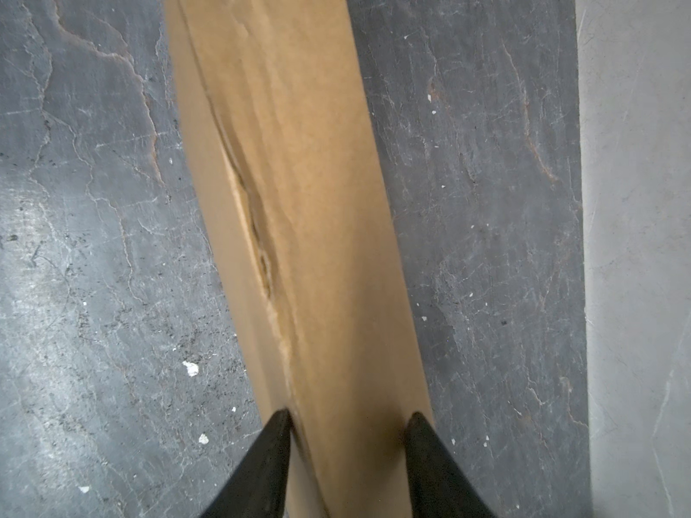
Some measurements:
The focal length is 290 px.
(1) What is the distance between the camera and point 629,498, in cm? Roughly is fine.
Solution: It's about 42 centimeters away.
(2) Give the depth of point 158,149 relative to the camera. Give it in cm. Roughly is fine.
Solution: About 21 centimeters from the camera.
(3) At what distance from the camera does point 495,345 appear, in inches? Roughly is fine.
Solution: Roughly 14 inches from the viewpoint.
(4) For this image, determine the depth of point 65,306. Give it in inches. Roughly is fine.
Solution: Point 65,306 sits about 7 inches away.
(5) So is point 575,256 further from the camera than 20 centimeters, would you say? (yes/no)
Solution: yes
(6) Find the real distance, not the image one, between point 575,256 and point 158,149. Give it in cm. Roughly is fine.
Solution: Around 51 centimeters.
